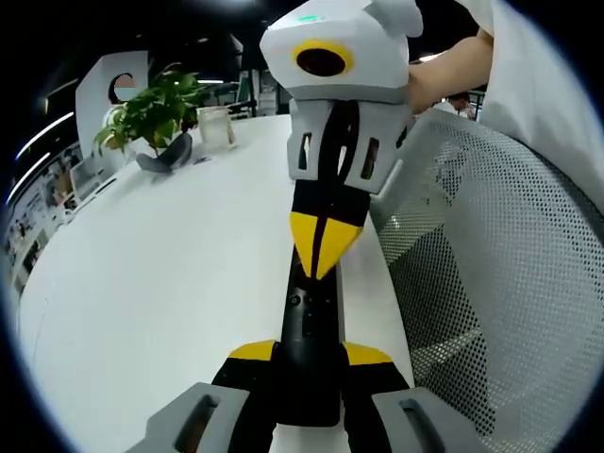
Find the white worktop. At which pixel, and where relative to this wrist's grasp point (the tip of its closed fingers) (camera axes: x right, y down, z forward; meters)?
(170, 274), offset (-0.147, -0.020, 0.046)

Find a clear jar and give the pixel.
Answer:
[215, 127]

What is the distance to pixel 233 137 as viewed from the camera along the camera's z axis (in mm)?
506

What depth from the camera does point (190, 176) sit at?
0.371 meters

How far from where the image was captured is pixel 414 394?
0.169 ft

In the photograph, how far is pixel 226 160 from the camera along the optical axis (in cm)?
42.5

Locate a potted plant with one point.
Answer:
[151, 113]

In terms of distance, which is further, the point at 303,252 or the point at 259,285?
the point at 259,285

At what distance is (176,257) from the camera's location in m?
0.188

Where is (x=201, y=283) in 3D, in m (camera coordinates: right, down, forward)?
(-0.104, 0.036, 0.164)

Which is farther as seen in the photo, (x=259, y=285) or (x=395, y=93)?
(x=259, y=285)

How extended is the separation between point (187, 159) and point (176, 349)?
1.687 ft

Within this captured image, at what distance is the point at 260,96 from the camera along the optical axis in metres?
4.353

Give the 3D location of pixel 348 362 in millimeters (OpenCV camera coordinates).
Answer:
(17, 56, 82)

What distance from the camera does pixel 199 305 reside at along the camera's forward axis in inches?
5.78

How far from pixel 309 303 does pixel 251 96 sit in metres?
1.811

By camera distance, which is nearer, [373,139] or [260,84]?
[373,139]

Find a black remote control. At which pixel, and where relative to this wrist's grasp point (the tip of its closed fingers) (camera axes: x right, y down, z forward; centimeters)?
(310, 326), offset (0.1, 0.1, -0.4)

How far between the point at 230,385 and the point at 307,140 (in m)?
0.148

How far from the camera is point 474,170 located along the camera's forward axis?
5.53 inches

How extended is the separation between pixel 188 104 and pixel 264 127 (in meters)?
0.438
